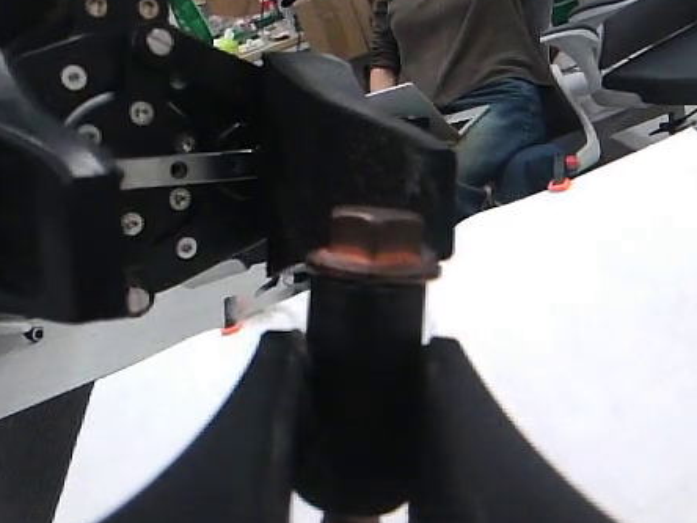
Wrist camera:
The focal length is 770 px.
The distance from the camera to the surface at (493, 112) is 162.7 cm.
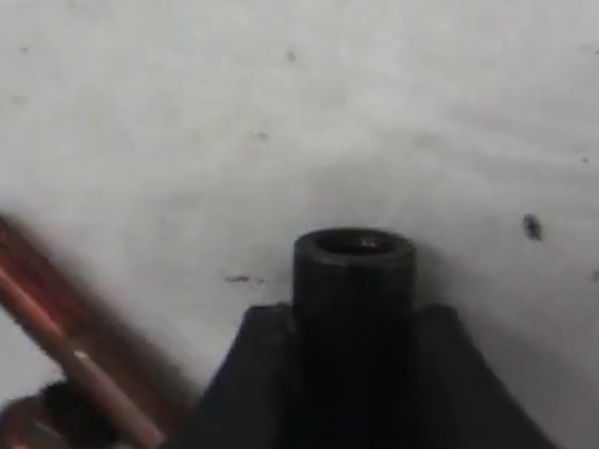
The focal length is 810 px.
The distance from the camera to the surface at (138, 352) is 14.1 cm.
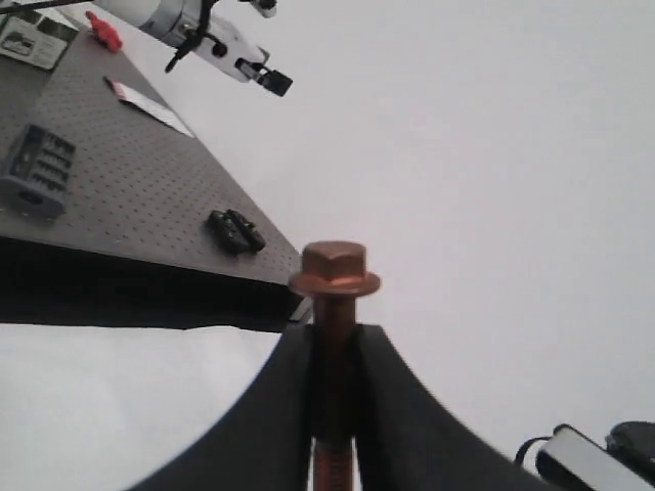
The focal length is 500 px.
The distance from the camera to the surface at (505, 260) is 81.9 cm.
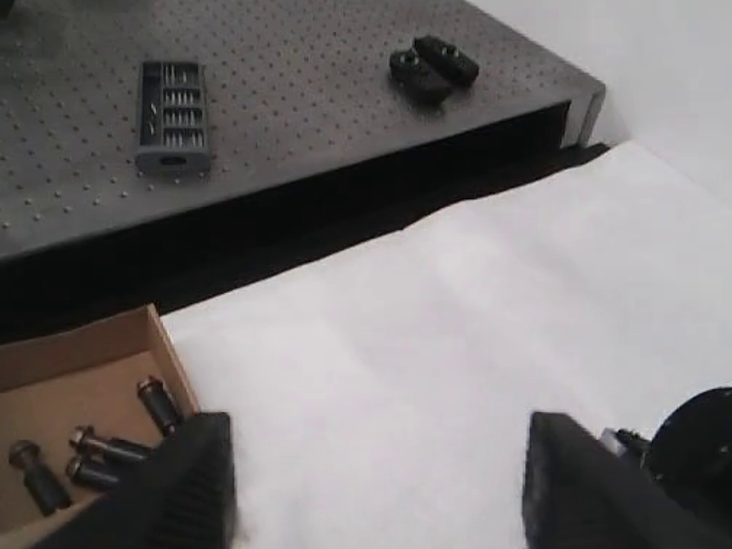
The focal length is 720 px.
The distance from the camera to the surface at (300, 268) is 69.9 cm.
